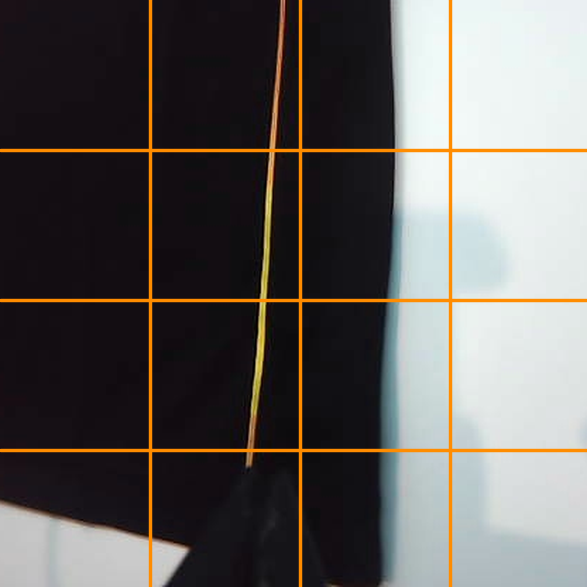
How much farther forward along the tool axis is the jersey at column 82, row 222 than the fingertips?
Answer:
~15.7cm
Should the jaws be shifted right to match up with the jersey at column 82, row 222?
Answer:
no
